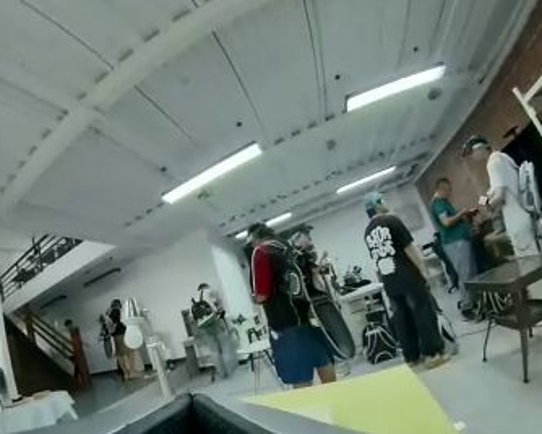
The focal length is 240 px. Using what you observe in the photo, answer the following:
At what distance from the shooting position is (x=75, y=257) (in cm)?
371.4

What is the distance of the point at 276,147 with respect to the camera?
3.482 m

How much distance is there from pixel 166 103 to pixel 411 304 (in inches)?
110.30

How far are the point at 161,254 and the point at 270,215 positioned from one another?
2.464m

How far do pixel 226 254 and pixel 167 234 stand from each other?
137.1cm

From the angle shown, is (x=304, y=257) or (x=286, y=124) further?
(x=286, y=124)

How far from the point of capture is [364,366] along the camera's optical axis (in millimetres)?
2491

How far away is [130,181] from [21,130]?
1.426 metres

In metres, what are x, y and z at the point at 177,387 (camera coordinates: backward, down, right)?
(-3.163, 2.793, -1.417)

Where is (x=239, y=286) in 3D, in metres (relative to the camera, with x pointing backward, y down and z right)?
(-5.211, 1.517, -0.657)

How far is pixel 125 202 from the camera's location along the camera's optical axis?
9.995 feet

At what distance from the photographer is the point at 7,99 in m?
1.123

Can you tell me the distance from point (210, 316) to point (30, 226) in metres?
2.891

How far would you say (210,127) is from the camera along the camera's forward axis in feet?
8.568

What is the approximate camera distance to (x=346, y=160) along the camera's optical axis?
15.551 feet

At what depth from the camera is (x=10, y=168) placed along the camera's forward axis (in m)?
1.539

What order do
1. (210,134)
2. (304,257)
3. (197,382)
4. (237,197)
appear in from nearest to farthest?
(304,257) < (210,134) < (197,382) < (237,197)

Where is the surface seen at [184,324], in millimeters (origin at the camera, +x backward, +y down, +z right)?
(-4179, 2051, -1619)

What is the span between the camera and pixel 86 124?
5.168ft

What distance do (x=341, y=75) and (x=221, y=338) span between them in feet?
12.899

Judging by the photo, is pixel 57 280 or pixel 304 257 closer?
pixel 304 257

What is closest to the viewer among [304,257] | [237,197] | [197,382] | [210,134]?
[304,257]

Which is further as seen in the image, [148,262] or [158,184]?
[148,262]
